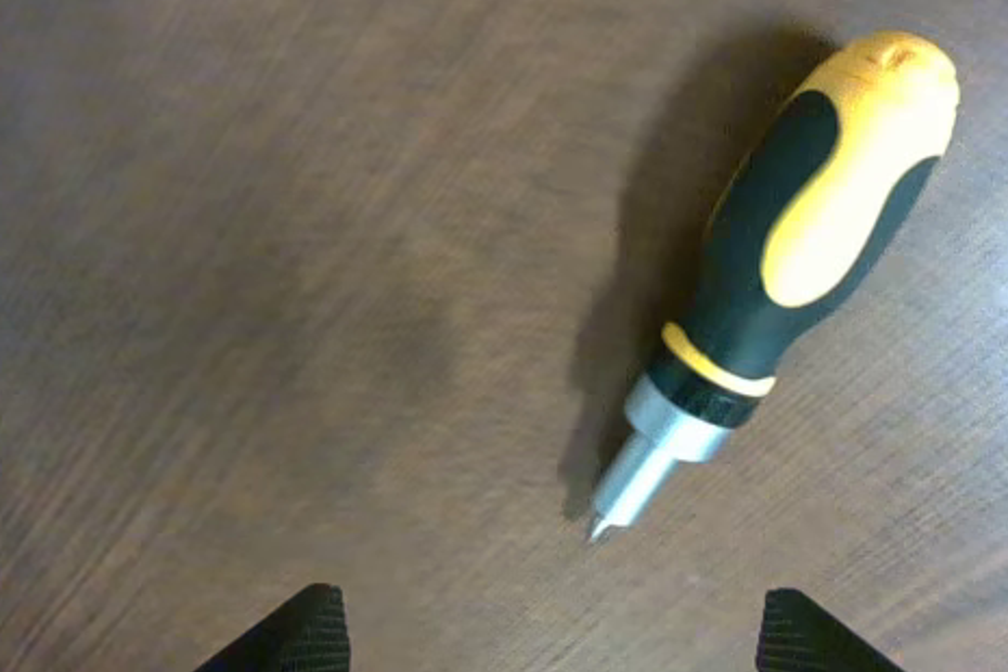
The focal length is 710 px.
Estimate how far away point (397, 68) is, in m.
0.15
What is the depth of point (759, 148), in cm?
13.5
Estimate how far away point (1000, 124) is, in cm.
13.9
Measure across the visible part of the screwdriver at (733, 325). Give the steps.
Actual span ~ 12.7 cm
Endpoints: (591, 539), (924, 40)
Span in the image = sqrt((924 - 591)**2 + (539 - 40)**2) = 600 px
